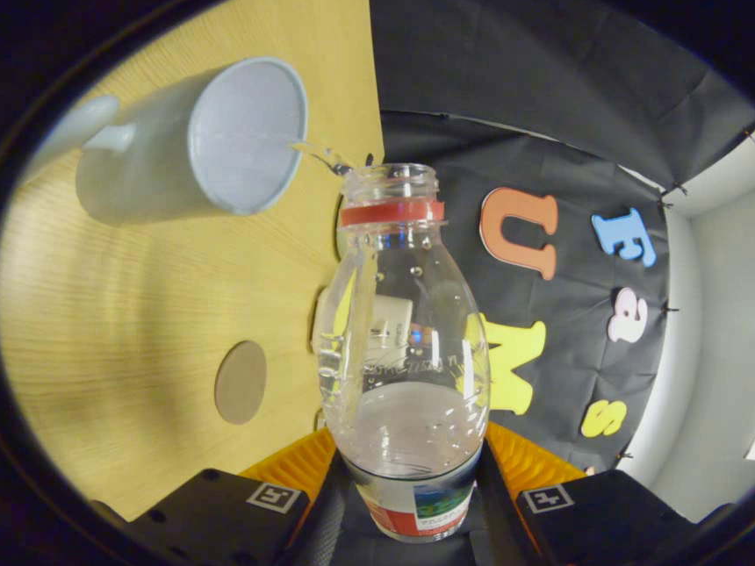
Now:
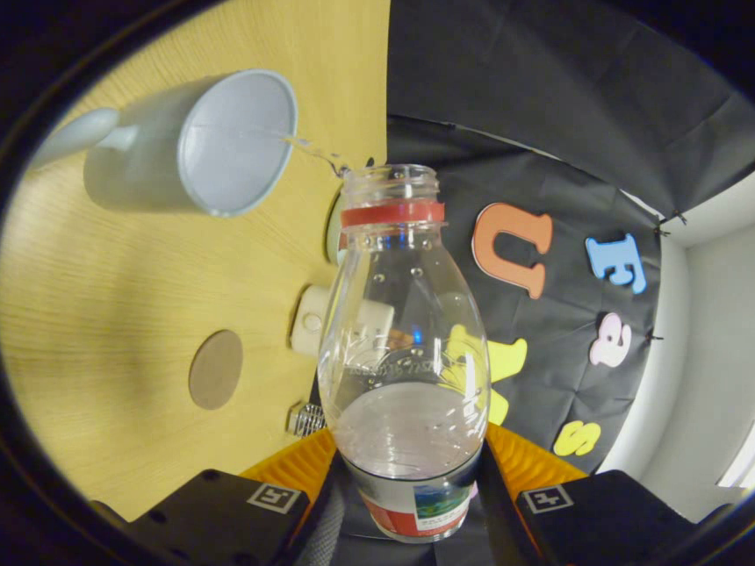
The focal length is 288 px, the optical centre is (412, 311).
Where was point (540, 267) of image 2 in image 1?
[550, 248]
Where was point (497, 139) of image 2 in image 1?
[491, 125]
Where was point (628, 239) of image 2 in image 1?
[632, 213]
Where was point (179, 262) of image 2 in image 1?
[190, 275]
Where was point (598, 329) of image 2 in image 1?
[614, 305]
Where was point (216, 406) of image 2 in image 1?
[244, 420]
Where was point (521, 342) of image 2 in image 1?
[539, 325]
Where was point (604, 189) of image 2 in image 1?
[603, 166]
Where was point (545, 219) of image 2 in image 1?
[549, 200]
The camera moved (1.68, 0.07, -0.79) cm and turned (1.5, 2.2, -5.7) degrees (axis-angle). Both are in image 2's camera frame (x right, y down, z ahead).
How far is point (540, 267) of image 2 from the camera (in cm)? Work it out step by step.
Same point in image 1: (550, 248)
Lens distortion: too large to triangulate
Estimated depth ~ 95.3 cm
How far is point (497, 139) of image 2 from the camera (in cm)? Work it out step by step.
Same point in image 1: (491, 125)
Lens distortion: too large to triangulate
Estimated depth ~ 89.8 cm
